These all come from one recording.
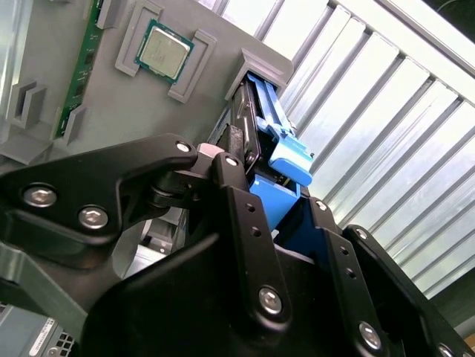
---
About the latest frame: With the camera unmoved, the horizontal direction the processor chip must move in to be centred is right.
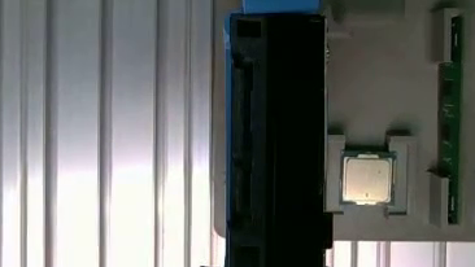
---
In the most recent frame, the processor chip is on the right.
